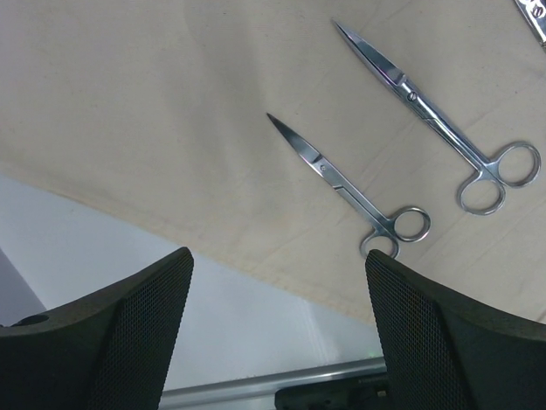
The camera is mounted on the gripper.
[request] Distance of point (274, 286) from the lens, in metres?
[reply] About 0.261 m.
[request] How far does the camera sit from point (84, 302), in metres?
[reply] Looks like 0.086 m.
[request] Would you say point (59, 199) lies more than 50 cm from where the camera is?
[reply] nope
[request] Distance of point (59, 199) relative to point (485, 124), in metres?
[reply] Just about 0.280 m.
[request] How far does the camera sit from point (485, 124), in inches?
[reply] Estimated at 7.9 in.
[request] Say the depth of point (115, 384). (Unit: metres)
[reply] It's about 0.080 m away.
